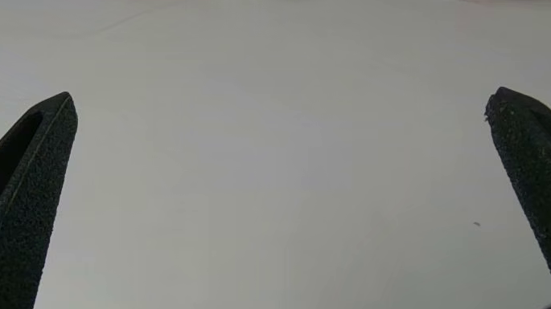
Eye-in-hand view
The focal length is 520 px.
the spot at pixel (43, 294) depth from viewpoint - 25.3 cm
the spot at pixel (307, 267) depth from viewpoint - 27.9 cm
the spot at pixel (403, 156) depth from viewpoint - 34.2 cm
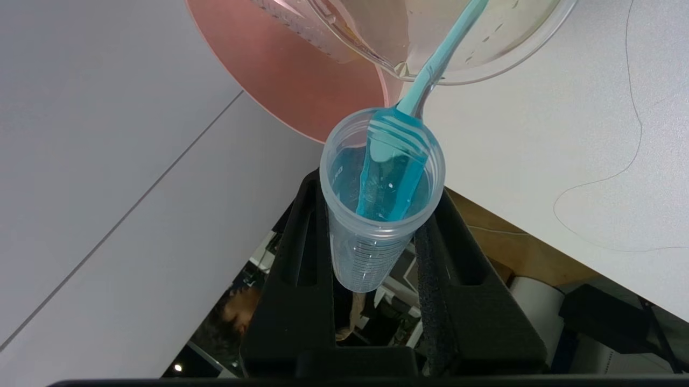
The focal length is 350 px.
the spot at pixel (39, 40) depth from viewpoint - 21.4 cm
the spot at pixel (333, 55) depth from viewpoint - 23.8 cm
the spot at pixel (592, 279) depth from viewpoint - 147.3 cm
